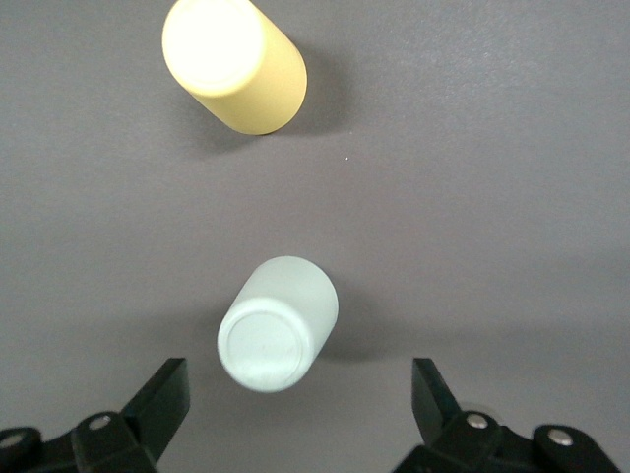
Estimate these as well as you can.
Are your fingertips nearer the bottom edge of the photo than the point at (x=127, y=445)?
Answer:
nope
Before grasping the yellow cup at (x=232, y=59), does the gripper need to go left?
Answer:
yep
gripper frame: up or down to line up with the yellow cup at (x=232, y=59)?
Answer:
up
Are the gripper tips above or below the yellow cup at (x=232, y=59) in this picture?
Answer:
below
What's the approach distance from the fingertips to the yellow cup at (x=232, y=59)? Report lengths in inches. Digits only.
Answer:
1.9
